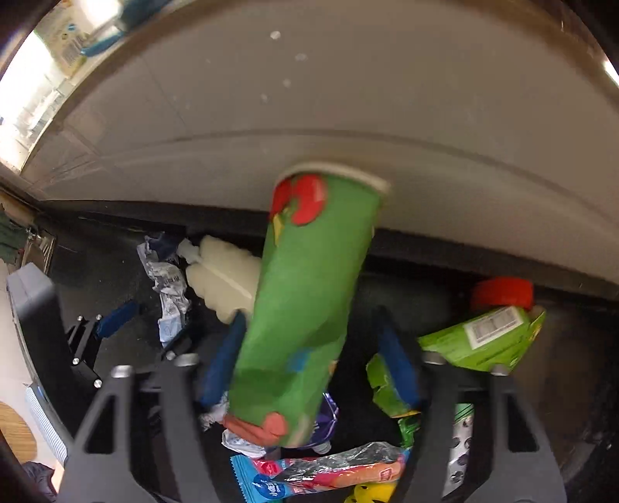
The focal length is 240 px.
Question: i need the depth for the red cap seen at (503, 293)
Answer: 11.3cm.

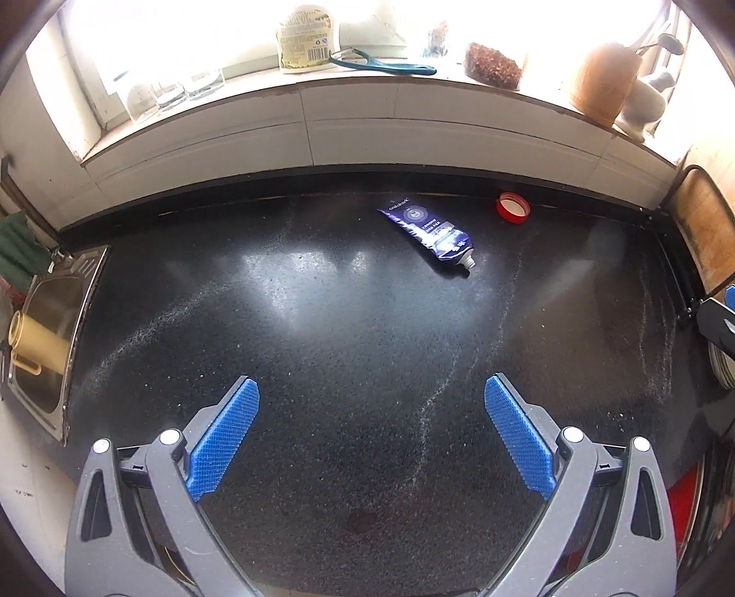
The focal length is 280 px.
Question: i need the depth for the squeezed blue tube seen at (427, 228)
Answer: 33.3cm.

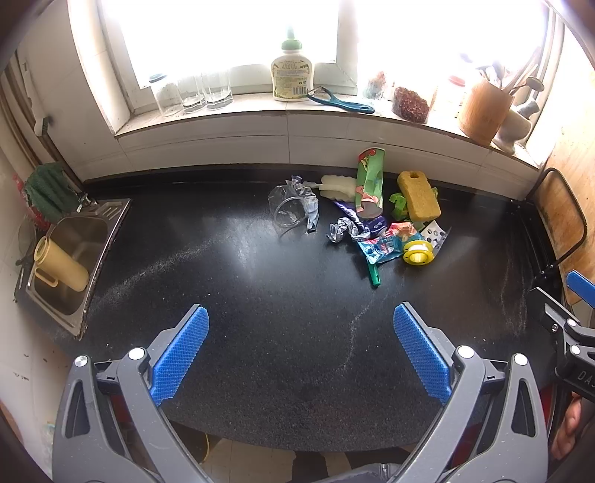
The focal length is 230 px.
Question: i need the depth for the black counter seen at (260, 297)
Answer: 36.1cm.

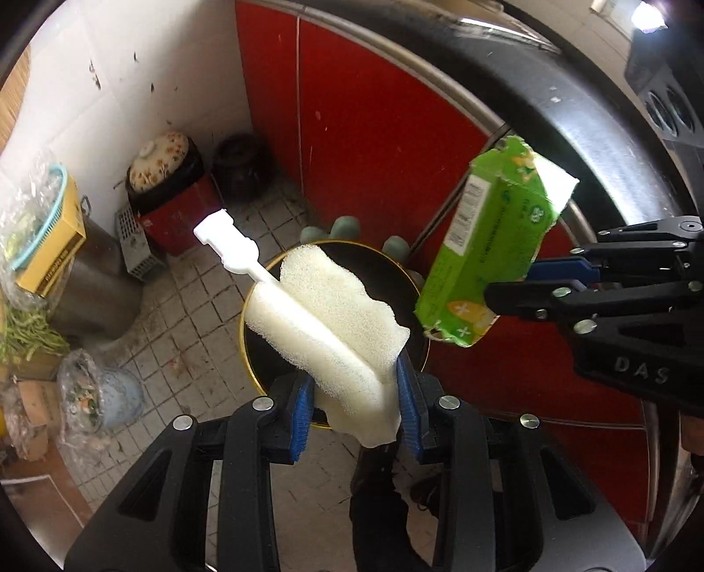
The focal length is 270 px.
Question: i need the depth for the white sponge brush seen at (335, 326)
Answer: 9.5cm.

